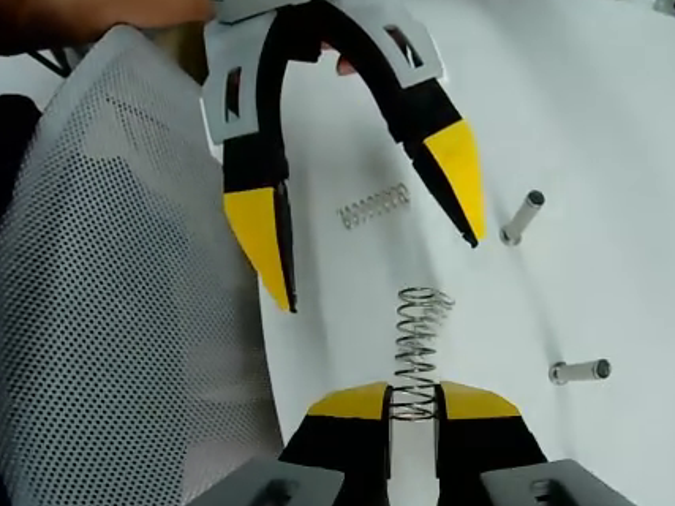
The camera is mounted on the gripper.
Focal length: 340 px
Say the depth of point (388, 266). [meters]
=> 0.233 meters.
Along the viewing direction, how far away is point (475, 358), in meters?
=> 0.198 meters.
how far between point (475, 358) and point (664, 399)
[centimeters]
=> 17.5 centimeters.
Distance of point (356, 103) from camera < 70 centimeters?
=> Yes.
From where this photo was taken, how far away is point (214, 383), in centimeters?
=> 22.4 centimeters.
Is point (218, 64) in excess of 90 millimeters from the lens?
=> Yes.
